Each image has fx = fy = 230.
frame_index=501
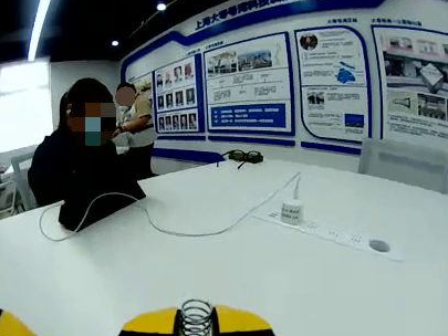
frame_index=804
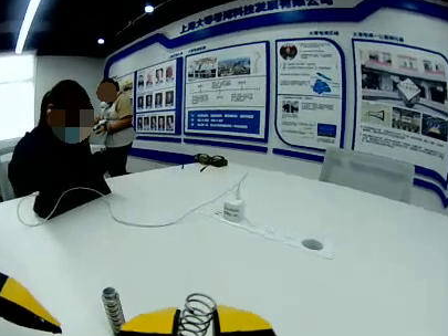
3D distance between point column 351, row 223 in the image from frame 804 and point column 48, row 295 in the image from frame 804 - 60 cm
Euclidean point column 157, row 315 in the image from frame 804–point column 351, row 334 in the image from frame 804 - 22 cm
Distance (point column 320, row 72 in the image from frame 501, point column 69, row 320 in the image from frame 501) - 227 cm
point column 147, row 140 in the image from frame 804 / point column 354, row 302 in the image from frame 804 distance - 359 cm
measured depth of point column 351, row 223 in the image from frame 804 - 49 cm
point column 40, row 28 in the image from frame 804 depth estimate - 248 cm
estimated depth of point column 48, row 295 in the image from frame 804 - 18 cm
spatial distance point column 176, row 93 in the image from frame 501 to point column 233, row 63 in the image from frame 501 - 110 cm
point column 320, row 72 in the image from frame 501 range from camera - 188 cm
